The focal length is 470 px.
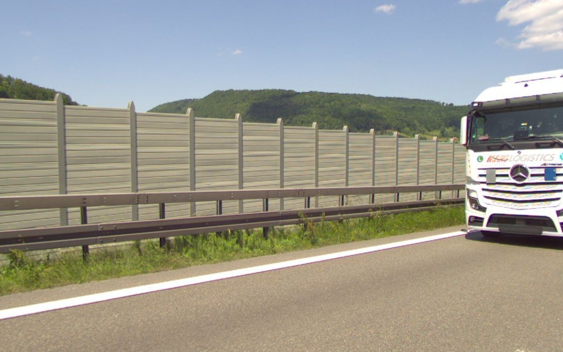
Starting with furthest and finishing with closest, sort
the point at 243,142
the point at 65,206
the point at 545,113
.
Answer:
the point at 243,142 > the point at 545,113 > the point at 65,206

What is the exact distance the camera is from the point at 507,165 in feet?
36.2

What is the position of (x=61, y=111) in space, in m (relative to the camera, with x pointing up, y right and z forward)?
(1.52, -5.38, 11.08)

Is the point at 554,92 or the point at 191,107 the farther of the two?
the point at 191,107

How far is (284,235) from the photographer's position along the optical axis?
1027 centimetres

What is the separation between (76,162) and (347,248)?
6901 mm

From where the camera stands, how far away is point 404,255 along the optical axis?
907cm

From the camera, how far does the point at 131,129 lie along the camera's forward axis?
493 inches

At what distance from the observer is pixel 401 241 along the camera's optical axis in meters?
10.9

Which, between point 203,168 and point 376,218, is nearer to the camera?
point 376,218

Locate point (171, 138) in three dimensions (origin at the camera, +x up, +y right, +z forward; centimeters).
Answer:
(105, -321, 1354)

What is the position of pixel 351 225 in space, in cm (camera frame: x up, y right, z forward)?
(-117, 169, 1189)

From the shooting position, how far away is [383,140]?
2189 cm

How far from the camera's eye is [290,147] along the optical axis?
1735 cm

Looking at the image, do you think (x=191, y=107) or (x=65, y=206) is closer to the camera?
(x=65, y=206)

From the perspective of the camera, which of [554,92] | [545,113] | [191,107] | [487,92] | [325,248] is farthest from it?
[191,107]

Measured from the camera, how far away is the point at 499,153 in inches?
439

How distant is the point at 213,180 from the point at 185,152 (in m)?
1.42

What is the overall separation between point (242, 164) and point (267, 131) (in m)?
1.56

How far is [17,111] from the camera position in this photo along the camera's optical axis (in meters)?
10.3

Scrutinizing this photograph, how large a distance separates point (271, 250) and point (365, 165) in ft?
41.6

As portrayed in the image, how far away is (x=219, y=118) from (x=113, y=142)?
3738mm

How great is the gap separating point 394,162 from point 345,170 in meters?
3.89
